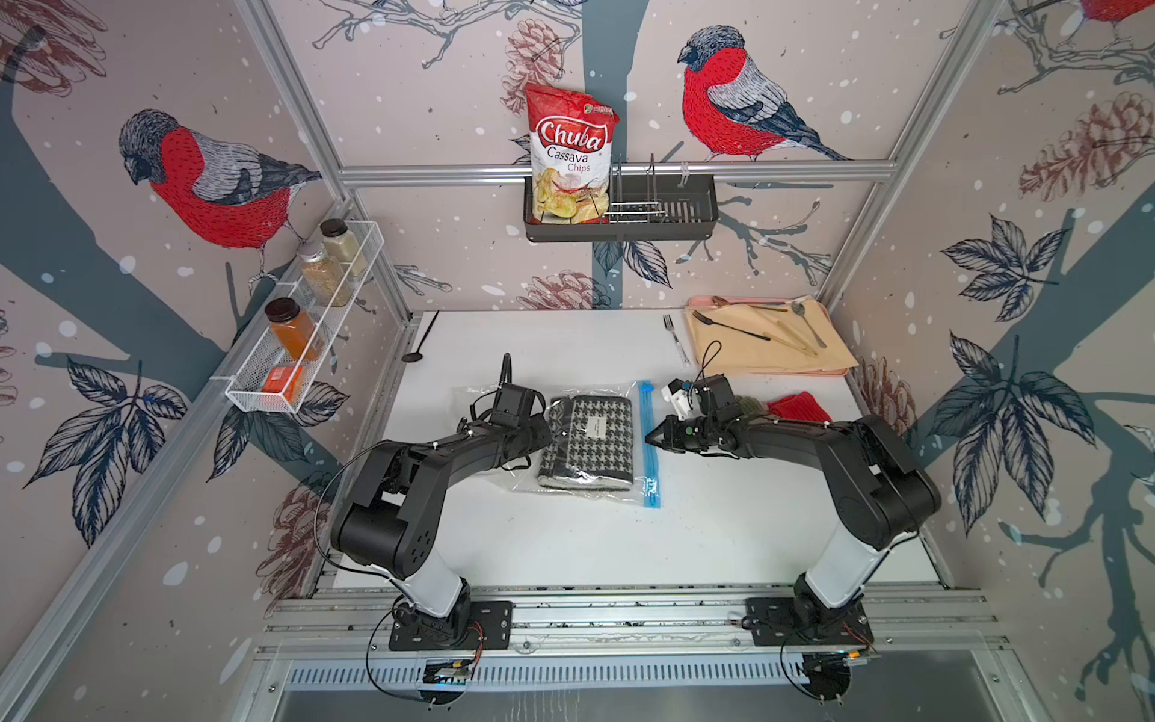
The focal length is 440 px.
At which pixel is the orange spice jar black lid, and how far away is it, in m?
(295, 333), 0.680 m
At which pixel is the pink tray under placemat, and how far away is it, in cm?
(693, 304), 125.4 cm
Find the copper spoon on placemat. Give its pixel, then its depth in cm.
(718, 301), 124.1 cm
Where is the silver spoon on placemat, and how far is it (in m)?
(798, 307), 1.229 m
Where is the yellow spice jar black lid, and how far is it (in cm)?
(338, 242), 81.9 cm
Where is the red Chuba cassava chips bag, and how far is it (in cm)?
(569, 133), 79.7 cm
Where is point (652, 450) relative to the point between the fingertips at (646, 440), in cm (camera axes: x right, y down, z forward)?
1.1, 1.9, -1.3
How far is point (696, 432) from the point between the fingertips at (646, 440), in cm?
14.3
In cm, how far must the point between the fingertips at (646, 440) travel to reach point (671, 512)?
15.2
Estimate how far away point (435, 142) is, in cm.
92.7
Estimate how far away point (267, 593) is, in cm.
75.5
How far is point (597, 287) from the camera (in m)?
1.240
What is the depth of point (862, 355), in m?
1.106
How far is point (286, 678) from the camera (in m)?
0.706
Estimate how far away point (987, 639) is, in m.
0.733
